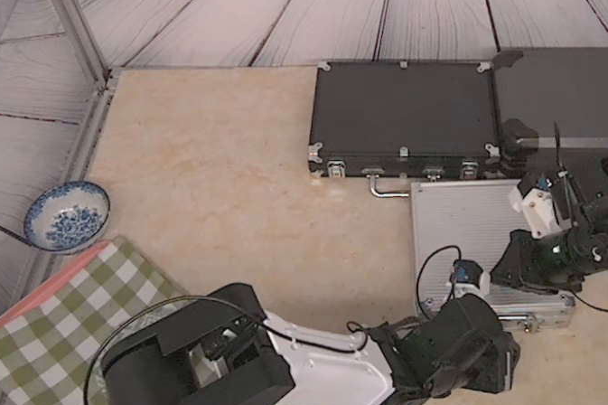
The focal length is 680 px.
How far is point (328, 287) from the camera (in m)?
0.96
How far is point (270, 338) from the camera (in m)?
0.51
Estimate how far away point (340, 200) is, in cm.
105.1
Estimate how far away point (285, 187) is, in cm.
106.4
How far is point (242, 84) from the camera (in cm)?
124.7
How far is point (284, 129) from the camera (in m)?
1.15
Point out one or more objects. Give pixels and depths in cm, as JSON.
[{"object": "large dark grey poker case", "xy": [585, 106], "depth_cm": 109.3}, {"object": "medium black poker case", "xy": [389, 124], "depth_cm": 107.8}]
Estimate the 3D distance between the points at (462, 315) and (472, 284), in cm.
12.7
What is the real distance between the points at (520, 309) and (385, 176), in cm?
30.7
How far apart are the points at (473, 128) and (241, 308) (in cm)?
63.8
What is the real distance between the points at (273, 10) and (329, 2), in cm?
10.1
